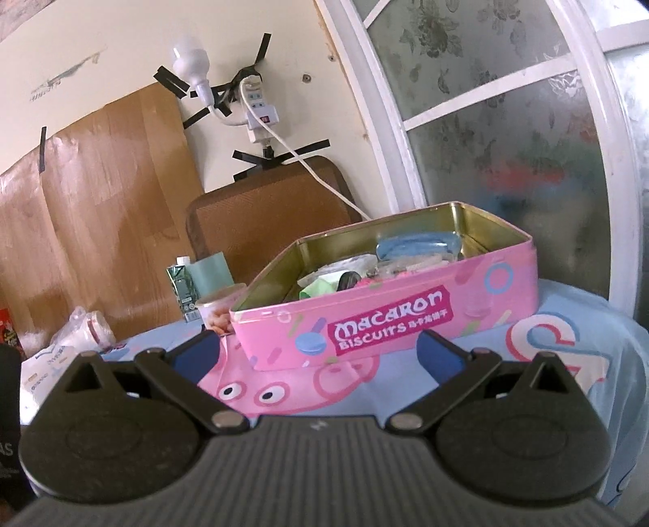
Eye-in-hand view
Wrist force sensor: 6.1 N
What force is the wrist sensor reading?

6.1 N

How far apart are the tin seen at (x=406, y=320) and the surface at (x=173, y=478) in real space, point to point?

Around 23.5 centimetres.

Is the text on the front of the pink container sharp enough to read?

Yes, it is readable

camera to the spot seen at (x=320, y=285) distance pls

I'd say 37.7 centimetres.

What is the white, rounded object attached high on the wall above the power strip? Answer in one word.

Bulb

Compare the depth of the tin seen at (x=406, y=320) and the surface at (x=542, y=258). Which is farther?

That's the surface at (x=542, y=258).

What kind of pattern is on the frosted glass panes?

A floral pattern

